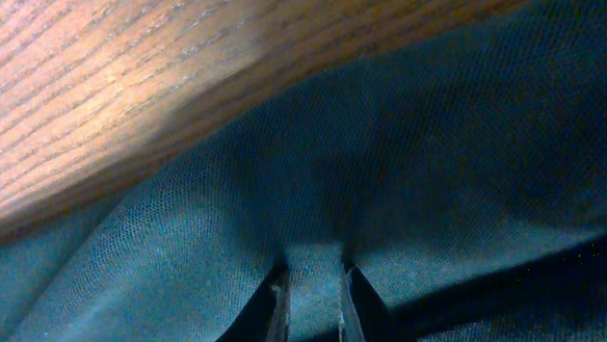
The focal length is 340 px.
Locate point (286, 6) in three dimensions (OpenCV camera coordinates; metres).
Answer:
(-0.004, -0.042, 0.085)

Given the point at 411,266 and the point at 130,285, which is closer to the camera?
the point at 411,266

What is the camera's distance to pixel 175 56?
9.7 centimetres

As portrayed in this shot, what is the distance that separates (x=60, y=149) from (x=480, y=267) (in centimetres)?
14.5

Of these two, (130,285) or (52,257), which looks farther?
(52,257)

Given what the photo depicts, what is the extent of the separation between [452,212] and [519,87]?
0.035 metres

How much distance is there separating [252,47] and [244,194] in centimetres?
4.2

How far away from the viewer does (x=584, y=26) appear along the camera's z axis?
7.0cm

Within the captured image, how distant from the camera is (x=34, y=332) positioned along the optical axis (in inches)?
5.61

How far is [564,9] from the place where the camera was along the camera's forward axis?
7.1cm

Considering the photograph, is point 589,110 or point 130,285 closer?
point 589,110

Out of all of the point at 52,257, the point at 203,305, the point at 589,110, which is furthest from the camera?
the point at 52,257

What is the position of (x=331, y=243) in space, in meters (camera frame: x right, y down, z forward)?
(0.008, 0.022, 0.102)

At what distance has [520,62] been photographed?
0.248 ft

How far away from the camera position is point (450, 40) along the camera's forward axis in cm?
7.9

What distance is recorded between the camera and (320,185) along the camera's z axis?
0.096m

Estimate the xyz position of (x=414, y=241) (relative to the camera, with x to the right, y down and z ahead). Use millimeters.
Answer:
(32, 20, 97)

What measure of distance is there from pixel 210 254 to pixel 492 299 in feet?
0.287

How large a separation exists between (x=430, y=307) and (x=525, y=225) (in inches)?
1.52

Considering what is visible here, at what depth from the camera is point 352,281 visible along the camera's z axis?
3.26 inches

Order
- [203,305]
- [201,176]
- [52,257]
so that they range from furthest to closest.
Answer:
[52,257] > [203,305] > [201,176]

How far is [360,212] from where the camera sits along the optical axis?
98 mm

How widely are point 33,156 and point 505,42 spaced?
0.517 ft
